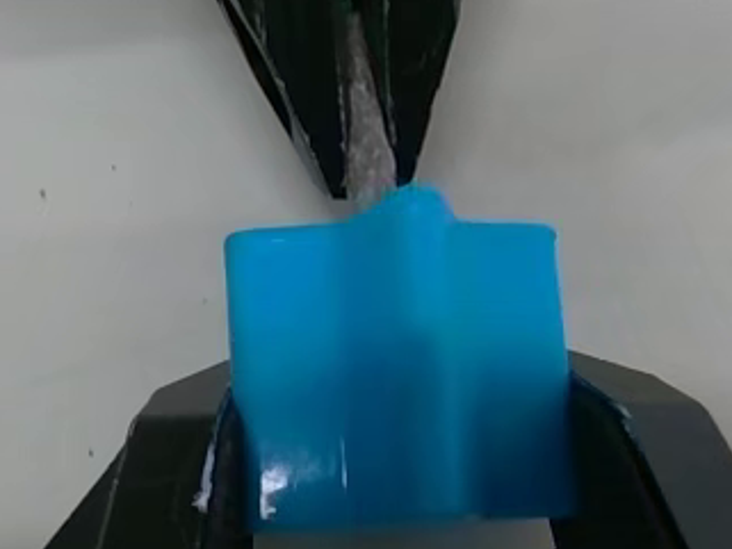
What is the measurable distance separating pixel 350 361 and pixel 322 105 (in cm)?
2.8

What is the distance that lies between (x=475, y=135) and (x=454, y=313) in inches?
1.47

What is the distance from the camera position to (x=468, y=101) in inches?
4.47

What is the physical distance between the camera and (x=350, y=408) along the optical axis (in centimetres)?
8.0

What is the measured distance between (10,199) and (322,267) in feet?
0.153

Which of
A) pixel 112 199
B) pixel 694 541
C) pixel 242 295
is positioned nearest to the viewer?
pixel 694 541

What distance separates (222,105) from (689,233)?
0.195 feet

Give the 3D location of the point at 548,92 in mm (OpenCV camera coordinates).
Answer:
(23, -23, 115)

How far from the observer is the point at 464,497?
77mm

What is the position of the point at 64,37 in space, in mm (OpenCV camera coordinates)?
(-39, -31, 114)

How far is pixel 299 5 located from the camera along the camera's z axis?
0.296 feet

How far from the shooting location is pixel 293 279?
3.30 inches

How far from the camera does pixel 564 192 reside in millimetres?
111

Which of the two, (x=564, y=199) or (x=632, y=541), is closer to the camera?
(x=632, y=541)

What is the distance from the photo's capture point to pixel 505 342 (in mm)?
83

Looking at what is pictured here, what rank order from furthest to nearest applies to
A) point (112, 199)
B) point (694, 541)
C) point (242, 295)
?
point (112, 199)
point (242, 295)
point (694, 541)

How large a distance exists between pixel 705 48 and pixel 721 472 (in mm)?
68

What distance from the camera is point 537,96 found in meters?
0.114

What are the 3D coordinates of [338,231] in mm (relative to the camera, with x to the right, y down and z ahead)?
(-3, -4, 85)

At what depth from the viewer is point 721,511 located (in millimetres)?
66

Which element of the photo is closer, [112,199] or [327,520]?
[327,520]

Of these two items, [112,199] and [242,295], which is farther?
[112,199]

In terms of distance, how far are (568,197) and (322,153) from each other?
0.033 meters
